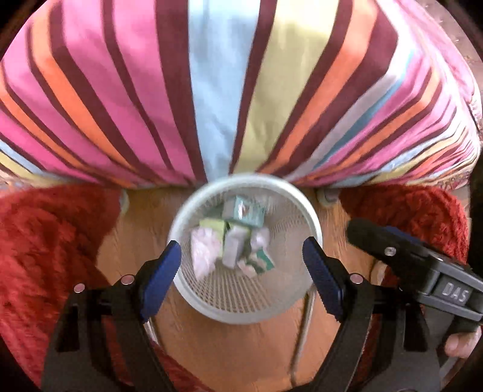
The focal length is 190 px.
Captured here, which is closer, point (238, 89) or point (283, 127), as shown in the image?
point (238, 89)

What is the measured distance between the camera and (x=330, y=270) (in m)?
0.076

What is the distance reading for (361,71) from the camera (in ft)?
0.244

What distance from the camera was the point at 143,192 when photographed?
452 millimetres

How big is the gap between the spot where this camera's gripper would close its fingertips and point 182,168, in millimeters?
115

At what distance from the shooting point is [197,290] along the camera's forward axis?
0.272 metres

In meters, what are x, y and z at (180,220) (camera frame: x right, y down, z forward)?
(-0.084, 0.033, 0.247)

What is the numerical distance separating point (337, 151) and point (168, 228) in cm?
43.0

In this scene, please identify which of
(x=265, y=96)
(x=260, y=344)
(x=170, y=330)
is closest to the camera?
(x=265, y=96)

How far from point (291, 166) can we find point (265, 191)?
114 millimetres

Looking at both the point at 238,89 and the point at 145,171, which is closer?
the point at 238,89

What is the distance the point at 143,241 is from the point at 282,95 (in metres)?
0.487

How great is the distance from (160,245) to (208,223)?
175 millimetres

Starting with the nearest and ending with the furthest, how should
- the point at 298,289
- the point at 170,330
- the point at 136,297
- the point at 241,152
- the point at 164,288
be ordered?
the point at 136,297, the point at 164,288, the point at 241,152, the point at 298,289, the point at 170,330

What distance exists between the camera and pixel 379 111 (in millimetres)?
106

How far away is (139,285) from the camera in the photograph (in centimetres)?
6.6

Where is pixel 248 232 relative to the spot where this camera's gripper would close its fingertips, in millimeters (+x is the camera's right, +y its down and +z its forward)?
(15, 45, 279)

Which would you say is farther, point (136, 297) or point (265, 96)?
point (265, 96)

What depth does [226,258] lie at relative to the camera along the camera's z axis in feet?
1.322

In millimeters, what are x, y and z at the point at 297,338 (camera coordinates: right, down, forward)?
(203, 522, 508)

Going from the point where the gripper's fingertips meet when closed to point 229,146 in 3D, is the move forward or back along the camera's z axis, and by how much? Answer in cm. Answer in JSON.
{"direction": "forward", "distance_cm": 3.0}

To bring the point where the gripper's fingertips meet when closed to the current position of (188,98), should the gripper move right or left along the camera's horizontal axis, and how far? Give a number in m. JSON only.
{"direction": "left", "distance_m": 0.031}

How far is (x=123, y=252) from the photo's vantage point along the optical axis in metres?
0.429

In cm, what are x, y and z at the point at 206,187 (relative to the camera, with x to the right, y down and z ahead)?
(-4.8, -1.1, 25.3)

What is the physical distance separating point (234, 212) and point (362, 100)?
303 mm

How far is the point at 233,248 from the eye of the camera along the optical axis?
0.391 metres

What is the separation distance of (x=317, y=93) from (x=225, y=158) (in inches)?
4.37
